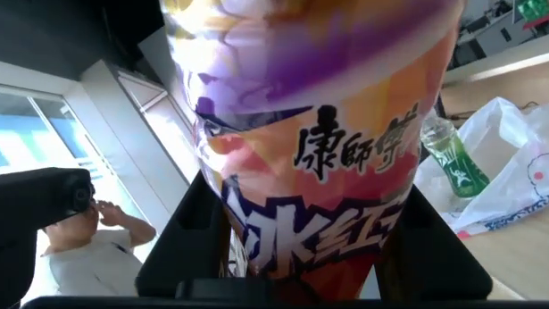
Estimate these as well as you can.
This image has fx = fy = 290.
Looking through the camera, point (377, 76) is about 5.4 centimeters away.
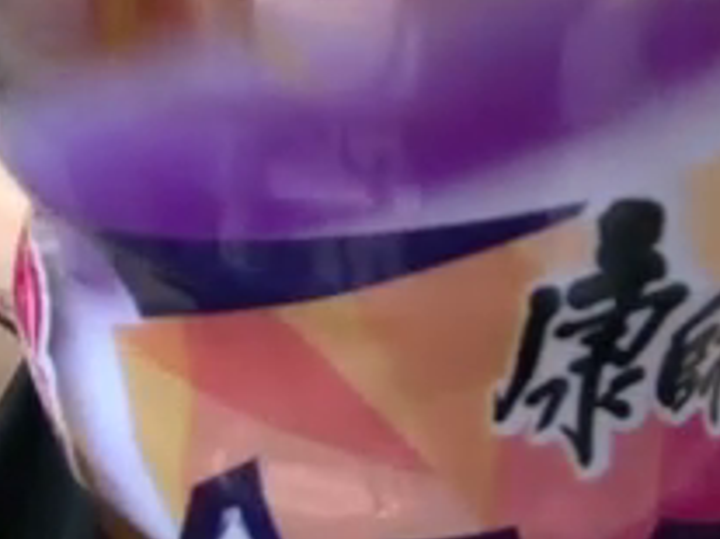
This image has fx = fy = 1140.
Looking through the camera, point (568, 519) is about 6.9 centimeters away.
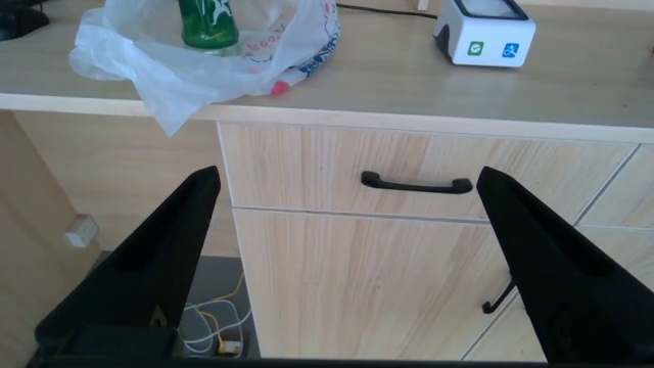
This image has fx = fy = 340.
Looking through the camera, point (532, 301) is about 9.7 centimeters away.
